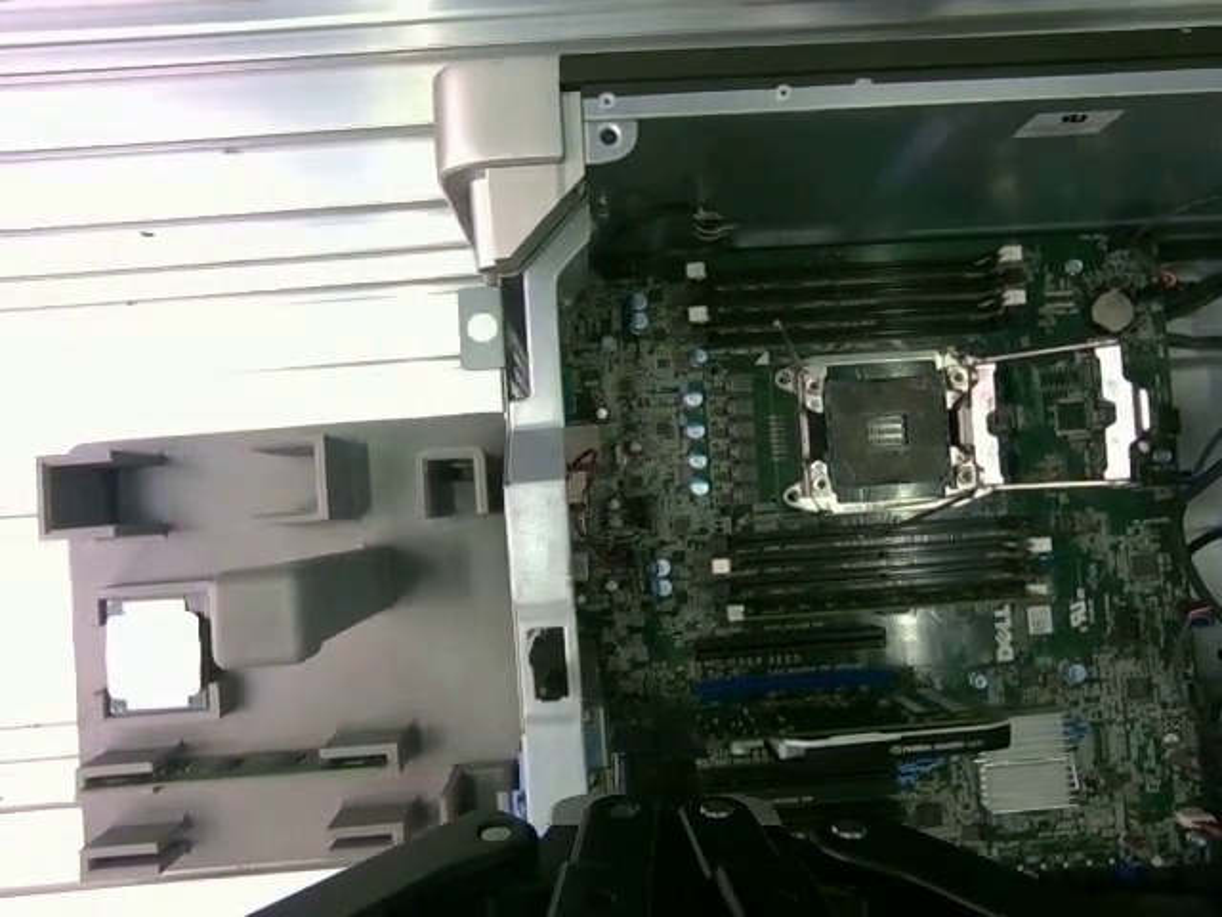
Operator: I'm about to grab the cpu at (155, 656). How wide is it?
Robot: 0.044 m
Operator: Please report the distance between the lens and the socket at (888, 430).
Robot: 0.358 m
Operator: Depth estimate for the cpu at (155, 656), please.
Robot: 0.346 m
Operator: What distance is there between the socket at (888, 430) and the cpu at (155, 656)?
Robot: 0.359 m
